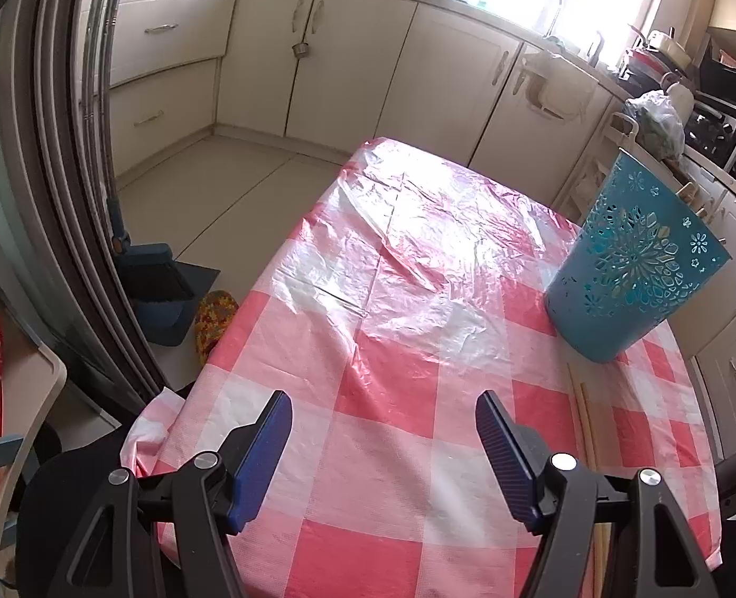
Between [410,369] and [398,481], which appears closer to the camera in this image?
[398,481]

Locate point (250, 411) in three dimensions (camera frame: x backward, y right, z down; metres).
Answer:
(-0.143, -0.057, 0.053)

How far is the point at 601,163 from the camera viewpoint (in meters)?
0.81

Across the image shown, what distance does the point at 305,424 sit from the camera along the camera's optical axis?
14.7 cm

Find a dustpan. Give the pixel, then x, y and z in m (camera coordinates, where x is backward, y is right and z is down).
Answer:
(157, 286), at (-0.485, -0.370, -0.026)

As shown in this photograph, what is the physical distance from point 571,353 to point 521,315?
0.06 meters

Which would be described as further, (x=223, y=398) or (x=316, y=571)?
(x=223, y=398)

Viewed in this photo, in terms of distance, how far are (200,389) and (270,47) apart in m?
1.33

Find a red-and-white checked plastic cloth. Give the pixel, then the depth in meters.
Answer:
[411,296], 0.229 meters

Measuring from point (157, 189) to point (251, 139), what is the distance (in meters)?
0.50

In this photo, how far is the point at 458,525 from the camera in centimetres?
12.6

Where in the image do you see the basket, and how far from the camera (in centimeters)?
(633, 265), 17.6 centimeters

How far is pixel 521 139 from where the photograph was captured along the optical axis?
973mm

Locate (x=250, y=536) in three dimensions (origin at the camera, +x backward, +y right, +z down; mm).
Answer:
(-102, -50, 97)

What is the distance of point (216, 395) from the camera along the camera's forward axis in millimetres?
143

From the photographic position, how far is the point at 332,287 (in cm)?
21.4

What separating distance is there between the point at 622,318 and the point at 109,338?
55.4 centimetres

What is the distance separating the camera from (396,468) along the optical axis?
142mm

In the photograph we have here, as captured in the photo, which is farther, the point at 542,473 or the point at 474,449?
the point at 474,449

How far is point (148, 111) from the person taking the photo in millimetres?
802
